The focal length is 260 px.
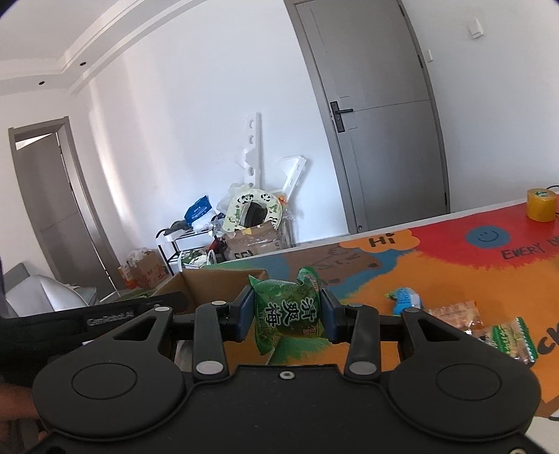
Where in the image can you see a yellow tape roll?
(542,204)

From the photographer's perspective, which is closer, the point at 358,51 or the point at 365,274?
the point at 365,274

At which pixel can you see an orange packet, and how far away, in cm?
(458,314), 24.0 cm

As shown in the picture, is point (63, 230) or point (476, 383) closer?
point (476, 383)

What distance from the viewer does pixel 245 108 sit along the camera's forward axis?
1.79 m

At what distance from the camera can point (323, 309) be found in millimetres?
117

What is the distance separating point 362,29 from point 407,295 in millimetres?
1961

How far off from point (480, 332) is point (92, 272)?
3.12 metres

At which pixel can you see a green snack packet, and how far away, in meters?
[288,311], 0.123 meters

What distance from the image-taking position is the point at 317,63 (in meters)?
1.59

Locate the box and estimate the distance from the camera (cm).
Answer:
(217, 283), 35.2 cm

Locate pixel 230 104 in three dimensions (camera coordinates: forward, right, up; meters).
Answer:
(1.795, -0.428, 0.957)

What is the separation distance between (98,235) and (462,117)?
10.834 ft

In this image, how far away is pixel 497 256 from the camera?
32.9 cm

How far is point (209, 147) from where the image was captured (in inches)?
76.78

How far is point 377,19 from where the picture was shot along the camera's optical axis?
54.00 inches

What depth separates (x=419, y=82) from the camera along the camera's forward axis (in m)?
1.51

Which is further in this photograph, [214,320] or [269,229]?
[269,229]

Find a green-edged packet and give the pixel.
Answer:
(514, 337)

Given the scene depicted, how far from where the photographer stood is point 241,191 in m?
1.69

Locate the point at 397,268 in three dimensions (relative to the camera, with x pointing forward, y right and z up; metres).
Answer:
(0.409, 0.185, -0.063)

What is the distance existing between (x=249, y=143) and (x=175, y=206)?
0.91 metres

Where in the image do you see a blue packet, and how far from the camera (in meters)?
(405, 299), 0.295 meters
